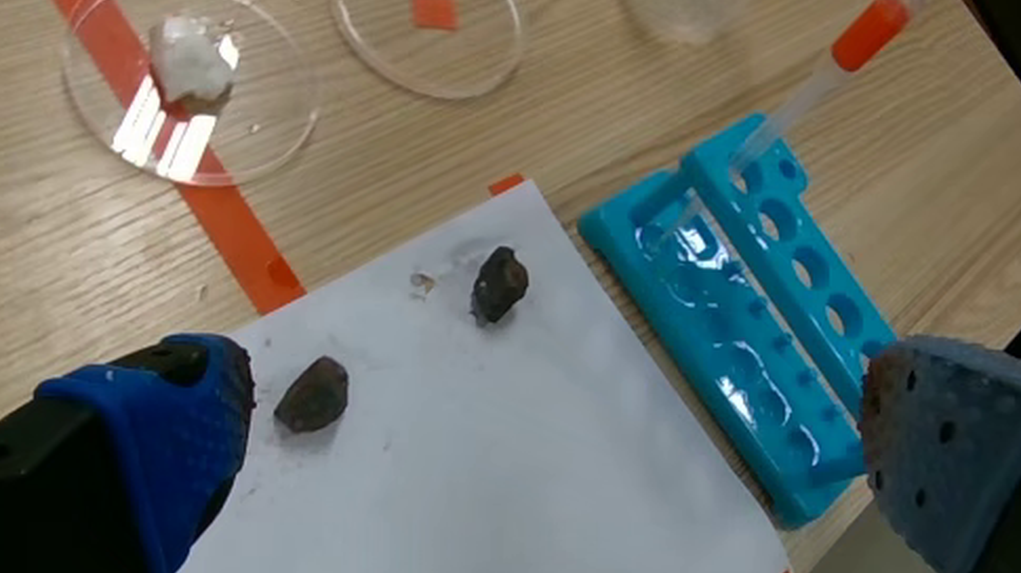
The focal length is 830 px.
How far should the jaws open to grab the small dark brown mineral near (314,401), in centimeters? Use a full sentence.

A grasp on the small dark brown mineral near (314,401) requires a jaw opening of about 2.7cm.

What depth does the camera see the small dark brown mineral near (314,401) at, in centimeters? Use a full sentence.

From the viewpoint of this photo, the small dark brown mineral near (314,401) is 27.6cm away.

